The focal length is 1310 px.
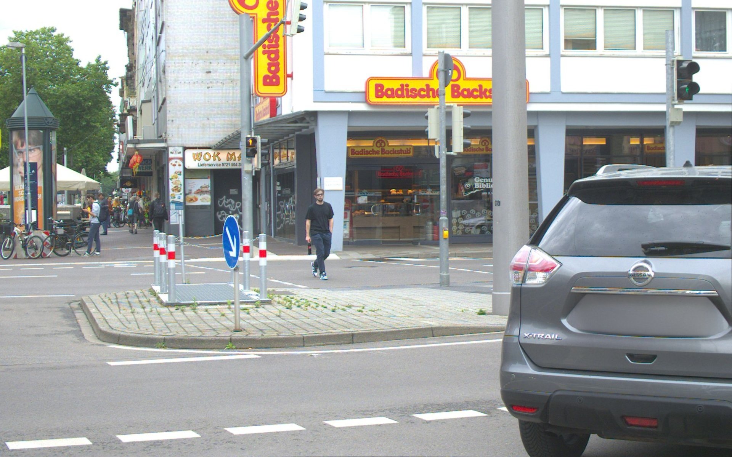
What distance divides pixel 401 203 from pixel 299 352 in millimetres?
32745

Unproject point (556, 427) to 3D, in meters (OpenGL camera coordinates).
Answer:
(0.96, -1.00, -6.46)

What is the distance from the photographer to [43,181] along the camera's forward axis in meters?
39.8

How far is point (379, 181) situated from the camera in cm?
4574

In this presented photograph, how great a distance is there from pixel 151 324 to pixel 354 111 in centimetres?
1993

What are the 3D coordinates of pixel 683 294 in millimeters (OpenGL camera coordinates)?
(1465, -320, -5980)

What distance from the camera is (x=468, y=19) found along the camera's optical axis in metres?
35.5

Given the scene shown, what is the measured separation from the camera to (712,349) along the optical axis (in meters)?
5.92

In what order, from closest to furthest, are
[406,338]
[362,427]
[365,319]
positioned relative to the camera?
1. [362,427]
2. [406,338]
3. [365,319]

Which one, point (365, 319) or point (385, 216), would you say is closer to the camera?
point (365, 319)

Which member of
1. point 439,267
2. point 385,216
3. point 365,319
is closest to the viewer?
point 365,319

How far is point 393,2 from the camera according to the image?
3503 cm

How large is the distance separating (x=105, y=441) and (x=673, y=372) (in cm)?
392

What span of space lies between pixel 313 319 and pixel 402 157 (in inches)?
910

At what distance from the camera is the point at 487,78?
35151 millimetres

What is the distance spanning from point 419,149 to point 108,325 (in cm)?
2375

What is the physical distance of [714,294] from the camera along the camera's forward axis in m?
5.91

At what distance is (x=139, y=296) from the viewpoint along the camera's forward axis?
20466 mm

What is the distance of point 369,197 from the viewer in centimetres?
3914

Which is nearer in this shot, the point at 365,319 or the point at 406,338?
the point at 406,338

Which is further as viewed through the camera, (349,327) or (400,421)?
(349,327)

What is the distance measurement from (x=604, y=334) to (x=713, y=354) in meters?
0.51

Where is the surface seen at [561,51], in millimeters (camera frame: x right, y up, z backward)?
(5437, 4687, -35814)
